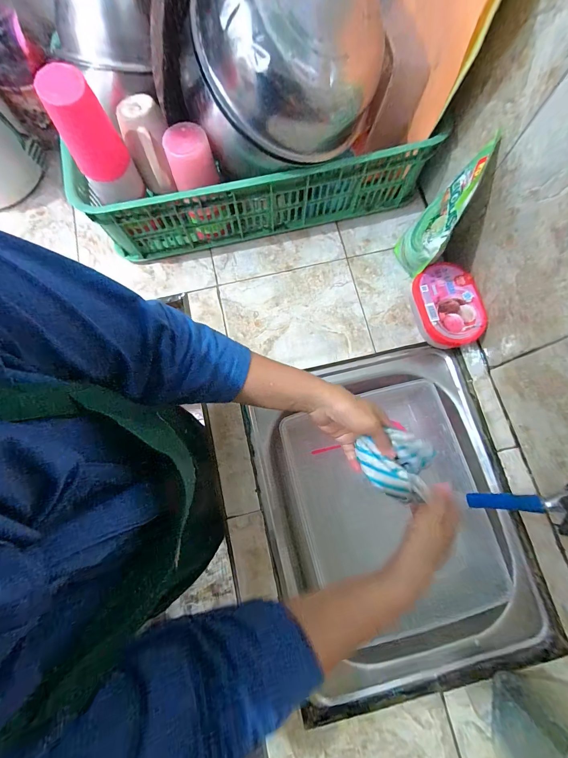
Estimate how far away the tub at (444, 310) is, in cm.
54.2
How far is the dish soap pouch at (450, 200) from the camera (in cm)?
50.2
